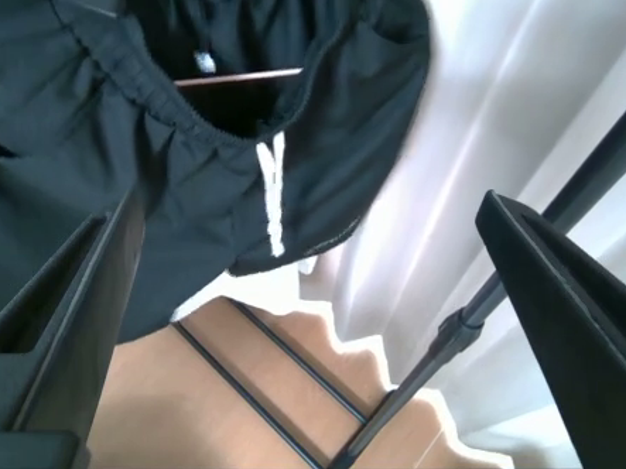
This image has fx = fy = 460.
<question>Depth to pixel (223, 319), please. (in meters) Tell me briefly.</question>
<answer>Pixel (223, 319) has a depth from the camera of 1.294 meters.</answer>
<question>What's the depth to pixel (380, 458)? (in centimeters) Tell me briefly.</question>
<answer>The camera sees pixel (380, 458) at a depth of 113.1 centimeters.</answer>
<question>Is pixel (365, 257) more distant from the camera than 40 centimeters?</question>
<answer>Yes.</answer>
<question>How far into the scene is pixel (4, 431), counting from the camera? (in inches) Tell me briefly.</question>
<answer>Seen from the camera, pixel (4, 431) lies at a depth of 2.8 inches.</answer>
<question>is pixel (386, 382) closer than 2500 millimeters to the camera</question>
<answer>Yes.</answer>
